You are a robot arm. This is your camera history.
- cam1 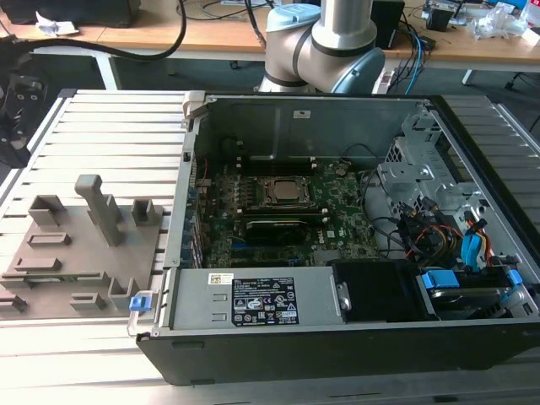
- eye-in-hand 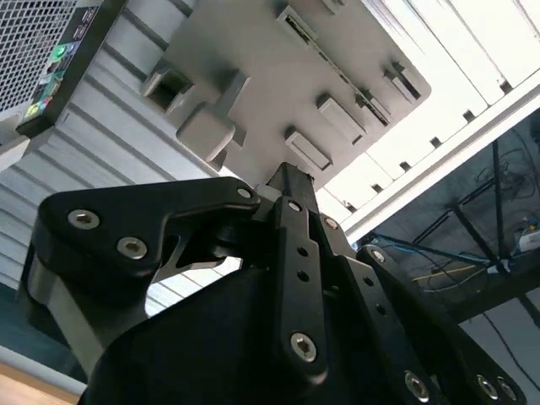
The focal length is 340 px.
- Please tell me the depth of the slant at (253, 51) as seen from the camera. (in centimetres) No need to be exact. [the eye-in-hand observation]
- 31 cm.
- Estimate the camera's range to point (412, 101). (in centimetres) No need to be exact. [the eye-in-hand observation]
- 31 cm.
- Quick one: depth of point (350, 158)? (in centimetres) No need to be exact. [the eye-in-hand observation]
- 37 cm.
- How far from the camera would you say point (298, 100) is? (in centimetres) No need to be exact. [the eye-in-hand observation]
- 34 cm.
